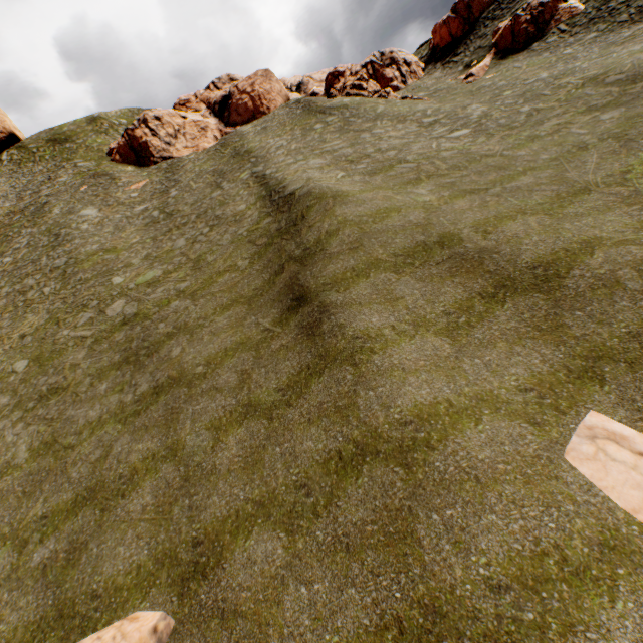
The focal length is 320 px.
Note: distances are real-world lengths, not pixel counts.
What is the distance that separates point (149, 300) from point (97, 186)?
27.0 metres

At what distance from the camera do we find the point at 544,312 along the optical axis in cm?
920

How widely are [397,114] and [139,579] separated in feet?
110

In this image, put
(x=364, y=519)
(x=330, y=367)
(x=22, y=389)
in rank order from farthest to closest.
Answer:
1. (x=22, y=389)
2. (x=330, y=367)
3. (x=364, y=519)

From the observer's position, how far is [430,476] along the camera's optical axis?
6.77 meters

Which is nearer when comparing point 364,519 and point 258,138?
point 364,519

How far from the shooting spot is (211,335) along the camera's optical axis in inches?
556

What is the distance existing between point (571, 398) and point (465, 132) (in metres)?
20.7

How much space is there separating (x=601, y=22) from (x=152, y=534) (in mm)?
42337

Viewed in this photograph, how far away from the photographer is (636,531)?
5484 mm

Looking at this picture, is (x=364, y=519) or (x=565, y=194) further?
(x=565, y=194)

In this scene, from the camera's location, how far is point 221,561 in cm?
749

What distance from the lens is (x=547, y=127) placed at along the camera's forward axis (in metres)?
17.9

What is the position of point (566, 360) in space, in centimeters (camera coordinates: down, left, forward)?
(98, -619, 814)

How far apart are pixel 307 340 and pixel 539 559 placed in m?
7.87

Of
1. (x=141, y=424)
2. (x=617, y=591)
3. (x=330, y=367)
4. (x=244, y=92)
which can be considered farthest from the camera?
(x=244, y=92)

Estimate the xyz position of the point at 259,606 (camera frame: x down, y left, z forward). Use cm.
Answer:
(575, 125, 649)

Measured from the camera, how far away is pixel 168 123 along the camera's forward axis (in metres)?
42.0

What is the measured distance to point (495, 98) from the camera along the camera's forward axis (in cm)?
2439

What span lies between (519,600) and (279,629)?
4.32 metres

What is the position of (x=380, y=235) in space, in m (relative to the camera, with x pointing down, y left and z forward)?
(-3.64, -2.49, 13.62)

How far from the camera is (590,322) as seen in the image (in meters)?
8.48

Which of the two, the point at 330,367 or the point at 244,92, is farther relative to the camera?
the point at 244,92
